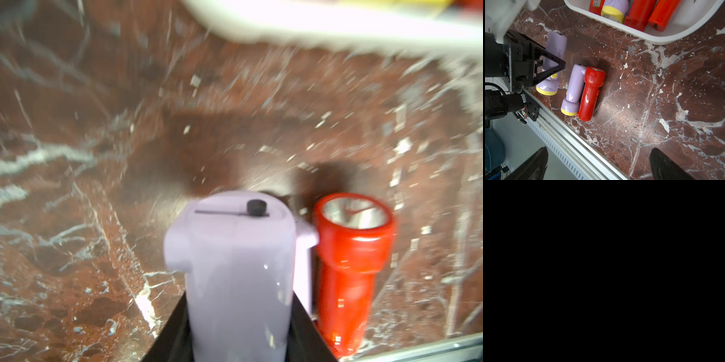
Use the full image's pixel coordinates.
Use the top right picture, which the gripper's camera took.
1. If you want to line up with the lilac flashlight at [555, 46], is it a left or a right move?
left
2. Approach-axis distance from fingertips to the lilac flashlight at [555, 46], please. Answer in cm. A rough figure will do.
15
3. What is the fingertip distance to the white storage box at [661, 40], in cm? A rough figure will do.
14
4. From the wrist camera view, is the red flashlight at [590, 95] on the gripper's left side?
Yes.
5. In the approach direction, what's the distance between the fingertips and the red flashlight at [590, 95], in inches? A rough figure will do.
6
